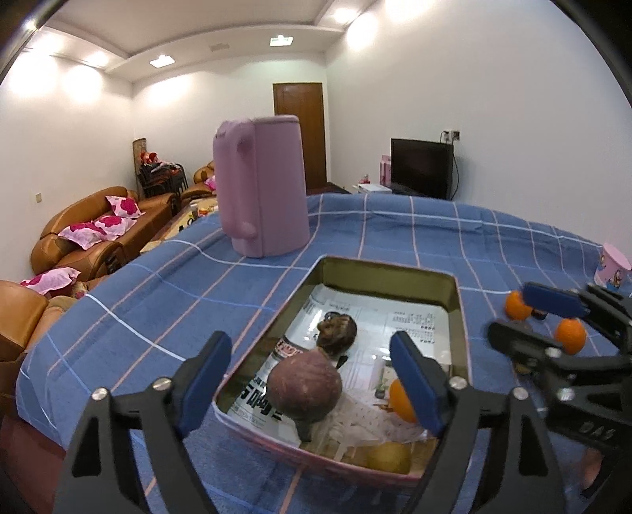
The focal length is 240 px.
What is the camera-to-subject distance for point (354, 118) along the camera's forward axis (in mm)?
2850

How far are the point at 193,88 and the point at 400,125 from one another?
3487mm

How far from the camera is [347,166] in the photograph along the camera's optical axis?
344.8cm

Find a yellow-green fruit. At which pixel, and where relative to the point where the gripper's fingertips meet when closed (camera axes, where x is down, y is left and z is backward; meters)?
[389, 457], offset (0.069, -0.045, 0.032)

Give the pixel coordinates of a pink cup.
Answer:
(612,269)

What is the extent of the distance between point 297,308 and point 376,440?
13.9 centimetres

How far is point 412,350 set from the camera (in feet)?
0.310

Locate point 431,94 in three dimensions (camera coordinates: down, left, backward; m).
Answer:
(-1.410, -0.983, -1.364)

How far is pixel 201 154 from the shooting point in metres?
3.526

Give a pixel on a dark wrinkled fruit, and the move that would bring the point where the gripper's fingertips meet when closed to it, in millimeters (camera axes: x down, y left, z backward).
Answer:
(336, 330), offset (17, -23, -69)

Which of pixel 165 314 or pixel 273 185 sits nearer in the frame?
pixel 165 314

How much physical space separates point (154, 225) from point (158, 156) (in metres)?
2.087

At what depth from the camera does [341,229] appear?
1.437ft

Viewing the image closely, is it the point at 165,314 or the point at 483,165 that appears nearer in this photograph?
the point at 165,314

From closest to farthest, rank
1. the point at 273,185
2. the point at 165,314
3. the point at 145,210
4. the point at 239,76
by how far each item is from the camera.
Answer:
the point at 165,314 < the point at 273,185 < the point at 145,210 < the point at 239,76

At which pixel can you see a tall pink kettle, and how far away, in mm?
(263,186), 325 mm

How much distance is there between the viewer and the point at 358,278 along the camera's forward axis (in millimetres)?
268

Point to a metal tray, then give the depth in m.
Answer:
(387, 277), 0.252 m

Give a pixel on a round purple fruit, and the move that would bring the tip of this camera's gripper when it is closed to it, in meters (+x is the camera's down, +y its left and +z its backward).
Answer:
[304, 388], offset (0.032, 0.002, 0.004)

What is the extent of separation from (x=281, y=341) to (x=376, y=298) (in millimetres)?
121

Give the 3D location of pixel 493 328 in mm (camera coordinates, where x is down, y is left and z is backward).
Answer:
(33, -104, -105)

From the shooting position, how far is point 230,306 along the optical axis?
0.881ft

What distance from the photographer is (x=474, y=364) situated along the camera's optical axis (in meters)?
0.172
